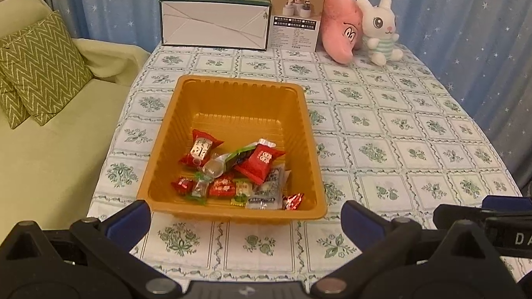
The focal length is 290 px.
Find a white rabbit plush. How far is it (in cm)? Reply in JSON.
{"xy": [381, 30], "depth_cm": 67.8}
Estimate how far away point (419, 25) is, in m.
0.886
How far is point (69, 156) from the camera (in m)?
0.849
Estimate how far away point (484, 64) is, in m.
0.854
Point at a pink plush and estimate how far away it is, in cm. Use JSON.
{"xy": [341, 28], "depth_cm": 71.3}
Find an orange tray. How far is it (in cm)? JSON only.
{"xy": [294, 135], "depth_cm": 45.0}
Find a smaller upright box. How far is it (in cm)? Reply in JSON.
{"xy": [295, 13], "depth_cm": 68.7}
